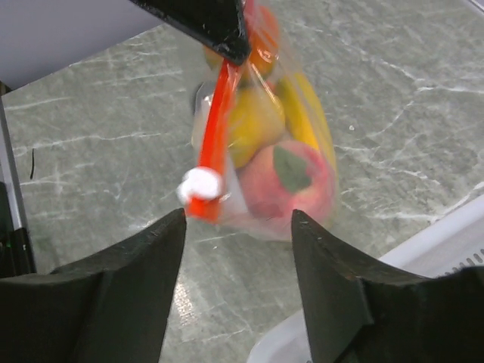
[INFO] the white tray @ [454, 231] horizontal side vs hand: right
